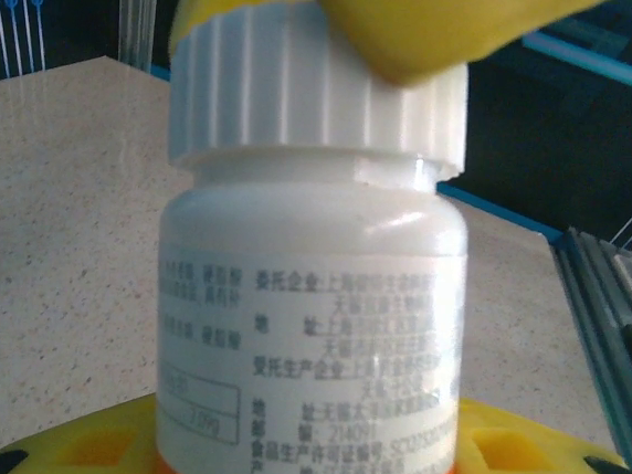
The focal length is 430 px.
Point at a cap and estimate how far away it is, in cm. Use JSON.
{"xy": [266, 77], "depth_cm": 5.1}
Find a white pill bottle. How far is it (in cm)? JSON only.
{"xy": [313, 249], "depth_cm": 4.9}
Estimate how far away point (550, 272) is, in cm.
51.4
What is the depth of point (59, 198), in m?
0.37
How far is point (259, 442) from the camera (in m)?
0.05
